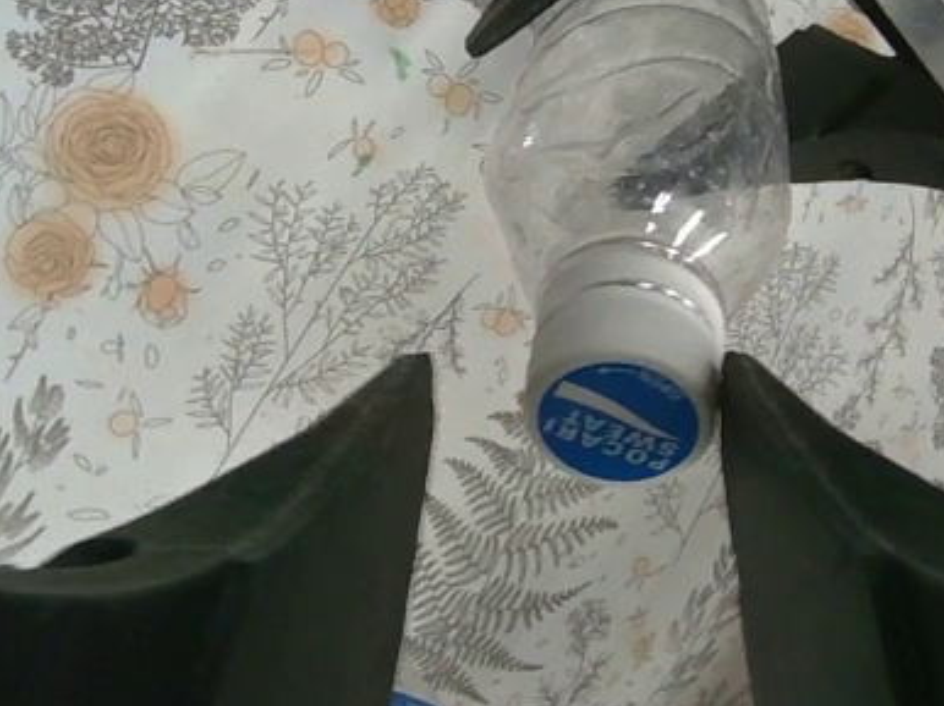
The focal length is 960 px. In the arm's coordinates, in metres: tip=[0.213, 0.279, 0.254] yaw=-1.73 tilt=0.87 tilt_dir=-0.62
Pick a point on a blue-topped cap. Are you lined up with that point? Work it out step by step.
Blue-topped cap: pixel (622, 396)
Where the gripper would land if lowered straight down: (574, 375)
Error right in the image ≈ 0.001 m
Error up in the image ≈ 0.000 m
Image right, in the arm's axes = (cos(yaw), sin(yaw)) = (cos(-1.73), sin(-1.73)) = (-0.159, -0.987)
Image up, in the arm's axes = (-sin(yaw), cos(yaw)) = (0.987, -0.159)
Move = error right × image right + error up × image up = 0.001 × (-0.159, -0.987) + 0.000 × (0.987, -0.159) = (0.000, -0.001) m
Goal = tip + move = (0.213, 0.279) + (0.000, -0.001) = (0.213, 0.278) m
Length of the move = √(0.000² + (-0.001)²) = 0.001 m
Lined up (within 0.02 m)? 0.001 < 0.02, so yes
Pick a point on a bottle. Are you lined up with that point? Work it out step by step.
Bottle: pixel (644, 157)
Where the gripper would land if lowered straight down: (574, 375)
Error right in the image ≈ 0.023 m
Error up in the image ≈ 0.033 m
Image right, in the arm's axes = (cos(yaw), sin(yaw)) = (cos(-1.73), sin(-1.73)) = (-0.159, -0.987)
Image up, in the arm's axes = (-sin(yaw), cos(yaw)) = (0.987, -0.159)
Move = error right × image right + error up × image up = 0.023 × (-0.159, -0.987) + 0.033 × (0.987, -0.159) = (0.029, -0.028) m
Goal = tip + move = (0.213, 0.279) + (0.029, -0.028) = (0.242, 0.251) m
Length of the move = √(0.029² + (-0.028)²) = 0.040 m
Lined up (within 0.02 m)? 0.040 ≥ 0.02, so no
